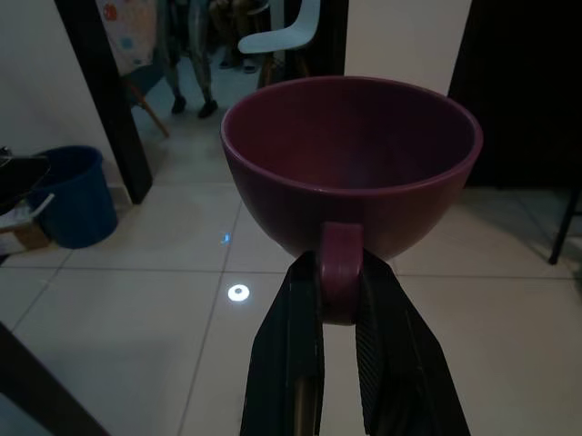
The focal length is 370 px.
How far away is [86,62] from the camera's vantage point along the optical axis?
1.085 meters

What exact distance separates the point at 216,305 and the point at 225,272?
0.367 ft

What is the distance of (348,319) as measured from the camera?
9.1 cm

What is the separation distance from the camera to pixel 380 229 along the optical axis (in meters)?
0.102

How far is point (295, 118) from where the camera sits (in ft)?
0.553

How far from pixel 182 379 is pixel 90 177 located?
0.667 metres

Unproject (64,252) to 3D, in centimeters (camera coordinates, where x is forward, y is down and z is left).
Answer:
(118.7, 12.5, 72.3)

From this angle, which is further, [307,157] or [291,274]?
[307,157]

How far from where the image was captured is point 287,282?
0.275ft

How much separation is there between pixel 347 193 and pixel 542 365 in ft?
3.354

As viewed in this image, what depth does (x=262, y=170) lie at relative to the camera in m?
0.100

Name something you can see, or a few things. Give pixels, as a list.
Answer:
- small glare ring [237,293]

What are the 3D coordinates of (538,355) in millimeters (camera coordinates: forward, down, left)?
(873, 338, -591)

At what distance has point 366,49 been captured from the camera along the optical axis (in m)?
0.990

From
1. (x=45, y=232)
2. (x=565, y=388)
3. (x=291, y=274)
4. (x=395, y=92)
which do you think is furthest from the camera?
(x=45, y=232)

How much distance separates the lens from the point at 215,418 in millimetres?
803

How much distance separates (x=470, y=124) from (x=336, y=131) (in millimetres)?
68

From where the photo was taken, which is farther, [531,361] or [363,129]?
[531,361]
